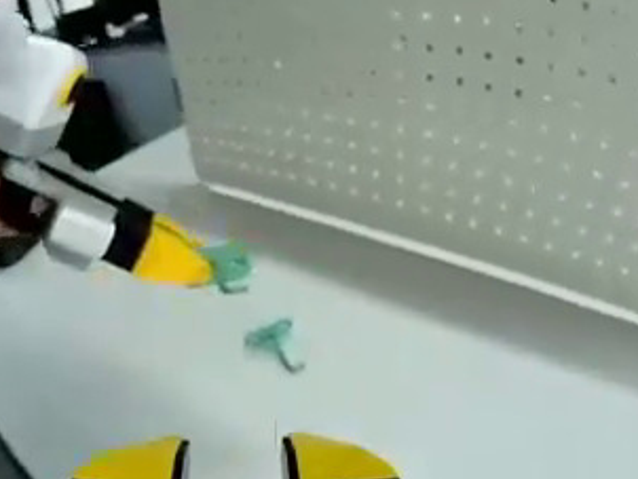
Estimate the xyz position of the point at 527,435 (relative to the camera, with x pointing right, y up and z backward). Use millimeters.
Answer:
(154, -137, -274)

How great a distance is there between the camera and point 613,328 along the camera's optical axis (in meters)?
0.346

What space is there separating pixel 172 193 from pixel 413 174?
1.111 feet

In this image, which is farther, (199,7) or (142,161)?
(142,161)

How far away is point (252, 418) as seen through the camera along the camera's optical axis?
11.86 inches

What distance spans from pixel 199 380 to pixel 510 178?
306 millimetres

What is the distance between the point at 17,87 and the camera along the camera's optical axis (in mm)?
173

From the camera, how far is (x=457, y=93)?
0.347 m

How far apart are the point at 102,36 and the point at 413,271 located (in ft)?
9.387

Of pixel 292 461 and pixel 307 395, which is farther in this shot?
pixel 307 395

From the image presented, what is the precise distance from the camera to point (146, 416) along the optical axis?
11.79 inches

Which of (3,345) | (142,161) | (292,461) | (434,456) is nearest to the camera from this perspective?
(292,461)

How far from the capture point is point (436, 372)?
1.082 ft

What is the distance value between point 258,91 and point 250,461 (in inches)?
14.11

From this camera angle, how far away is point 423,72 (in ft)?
1.157

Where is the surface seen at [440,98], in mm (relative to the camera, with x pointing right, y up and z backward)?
(106, 117, -358)

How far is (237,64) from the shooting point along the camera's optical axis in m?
0.450

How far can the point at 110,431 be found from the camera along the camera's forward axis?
11.27 inches

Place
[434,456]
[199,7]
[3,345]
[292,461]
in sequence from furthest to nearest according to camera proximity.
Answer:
[199,7], [3,345], [434,456], [292,461]

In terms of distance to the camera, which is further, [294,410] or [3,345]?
[3,345]

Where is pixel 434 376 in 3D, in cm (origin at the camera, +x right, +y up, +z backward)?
(9.1, -10.4, -32.7)

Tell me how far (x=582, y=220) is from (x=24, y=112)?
0.407 metres

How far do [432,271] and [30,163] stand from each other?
0.357 metres
